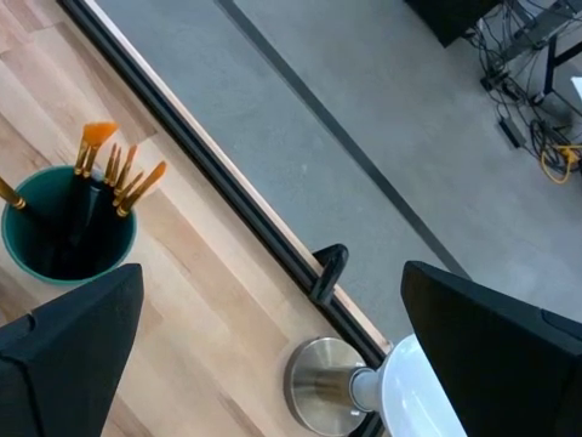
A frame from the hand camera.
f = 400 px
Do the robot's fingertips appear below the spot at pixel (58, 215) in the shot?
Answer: yes
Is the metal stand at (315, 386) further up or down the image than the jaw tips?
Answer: down
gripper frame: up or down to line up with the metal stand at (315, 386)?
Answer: down
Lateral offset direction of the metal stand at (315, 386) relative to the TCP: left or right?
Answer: right
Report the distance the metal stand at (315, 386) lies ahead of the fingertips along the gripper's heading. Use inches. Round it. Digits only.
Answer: 9
